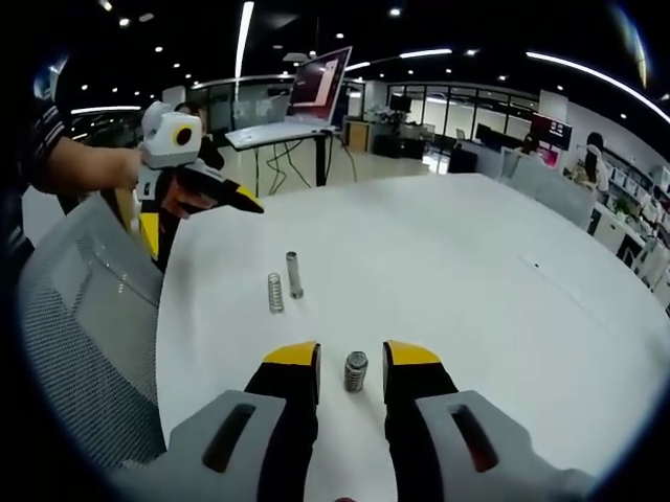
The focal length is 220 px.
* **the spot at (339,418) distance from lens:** 140 mm
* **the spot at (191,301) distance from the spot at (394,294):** 260 mm
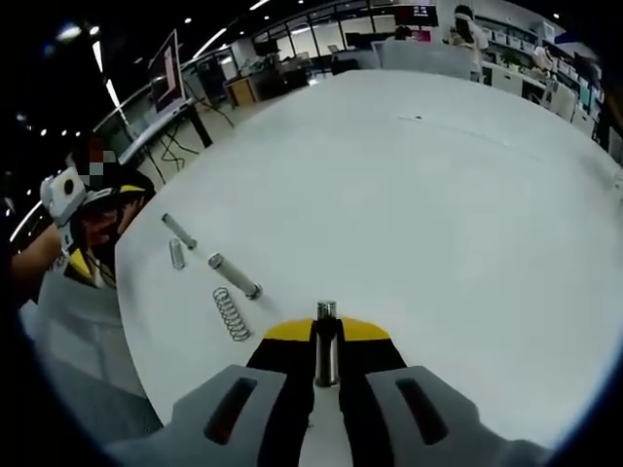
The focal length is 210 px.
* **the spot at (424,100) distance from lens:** 379 mm
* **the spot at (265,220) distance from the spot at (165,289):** 162 mm
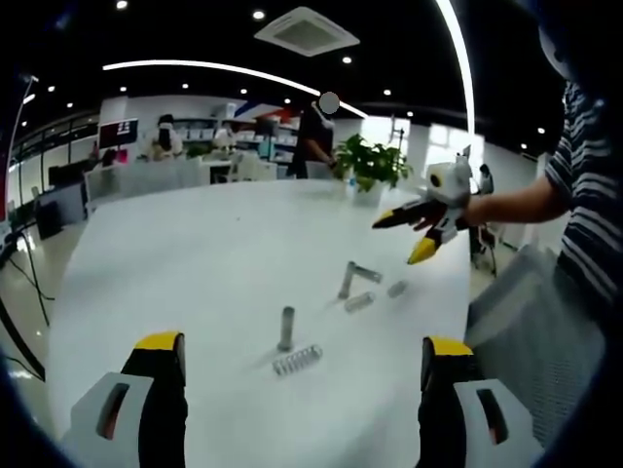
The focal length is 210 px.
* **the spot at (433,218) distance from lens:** 334 mm
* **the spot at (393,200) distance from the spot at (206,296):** 1201 mm
